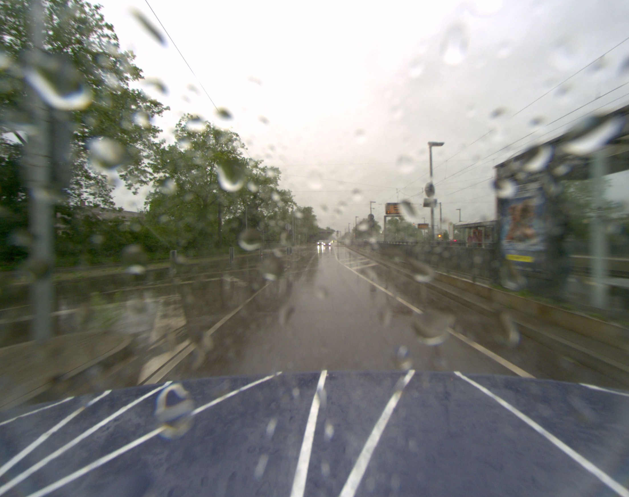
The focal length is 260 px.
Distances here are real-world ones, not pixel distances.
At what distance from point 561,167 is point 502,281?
239 cm

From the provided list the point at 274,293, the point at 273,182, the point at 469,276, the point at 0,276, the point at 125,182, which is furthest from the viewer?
the point at 273,182

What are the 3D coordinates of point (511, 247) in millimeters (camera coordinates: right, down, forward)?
(3854, -25, 4918)

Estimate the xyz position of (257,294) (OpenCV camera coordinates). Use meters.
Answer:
(-1.83, 1.45, 8.49)

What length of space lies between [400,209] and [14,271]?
23.0 metres

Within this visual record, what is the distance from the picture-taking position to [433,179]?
30.5 feet

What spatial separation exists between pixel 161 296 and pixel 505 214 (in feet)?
32.4

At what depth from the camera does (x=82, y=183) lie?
20.4 meters

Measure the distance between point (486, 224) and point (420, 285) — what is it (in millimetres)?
18348

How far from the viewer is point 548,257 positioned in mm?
4021

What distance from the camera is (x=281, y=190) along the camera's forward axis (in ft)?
131

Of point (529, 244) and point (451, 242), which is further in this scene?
point (451, 242)

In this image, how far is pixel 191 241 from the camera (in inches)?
1061

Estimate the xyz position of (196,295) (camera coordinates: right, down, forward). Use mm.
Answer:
(-3793, 1509, 8591)

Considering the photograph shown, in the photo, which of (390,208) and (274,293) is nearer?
(274,293)

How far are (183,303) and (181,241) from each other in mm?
20929

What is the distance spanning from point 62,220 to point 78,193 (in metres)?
3.70

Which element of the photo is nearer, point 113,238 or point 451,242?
point 113,238

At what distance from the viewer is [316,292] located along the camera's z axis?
26.5ft

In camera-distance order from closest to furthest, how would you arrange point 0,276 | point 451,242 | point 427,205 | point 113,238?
point 427,205, point 0,276, point 113,238, point 451,242

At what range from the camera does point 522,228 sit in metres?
4.59

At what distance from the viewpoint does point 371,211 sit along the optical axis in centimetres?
2388

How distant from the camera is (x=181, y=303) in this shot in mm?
7558
